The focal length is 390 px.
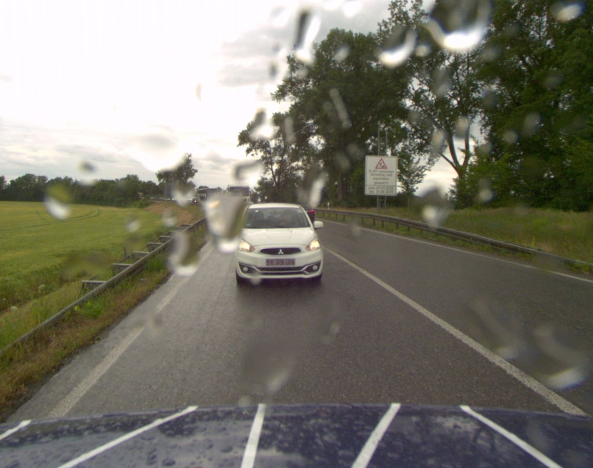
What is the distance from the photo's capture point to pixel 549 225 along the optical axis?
2021 cm

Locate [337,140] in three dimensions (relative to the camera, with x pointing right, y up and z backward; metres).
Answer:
(5.98, 14.44, -60.23)

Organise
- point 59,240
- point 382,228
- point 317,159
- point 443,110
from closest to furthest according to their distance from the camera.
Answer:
point 382,228 → point 59,240 → point 443,110 → point 317,159

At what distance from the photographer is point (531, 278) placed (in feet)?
27.7

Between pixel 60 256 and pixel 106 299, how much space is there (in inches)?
489

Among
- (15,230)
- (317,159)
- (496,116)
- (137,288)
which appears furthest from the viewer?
(317,159)

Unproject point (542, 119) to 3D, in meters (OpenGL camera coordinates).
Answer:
(27.19, 12.87, -45.80)

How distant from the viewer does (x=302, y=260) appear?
7262 millimetres

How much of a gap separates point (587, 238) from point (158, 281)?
1677 cm

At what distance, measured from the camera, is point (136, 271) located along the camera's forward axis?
7447mm

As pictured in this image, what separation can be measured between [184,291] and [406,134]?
63.4 meters

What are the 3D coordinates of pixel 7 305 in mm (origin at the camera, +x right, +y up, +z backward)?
(-7000, -1710, -9076)

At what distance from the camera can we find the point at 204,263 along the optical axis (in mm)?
10481

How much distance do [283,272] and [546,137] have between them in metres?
51.4

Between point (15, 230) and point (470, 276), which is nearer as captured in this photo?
point (470, 276)

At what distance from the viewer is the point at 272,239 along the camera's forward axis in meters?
7.12

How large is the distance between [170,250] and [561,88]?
1689 inches

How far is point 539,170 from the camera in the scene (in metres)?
43.5

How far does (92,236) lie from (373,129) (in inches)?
2049

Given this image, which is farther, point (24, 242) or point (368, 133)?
point (368, 133)

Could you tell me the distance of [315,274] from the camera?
290 inches

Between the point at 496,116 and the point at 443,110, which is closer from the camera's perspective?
the point at 443,110

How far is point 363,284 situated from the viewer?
7.85m
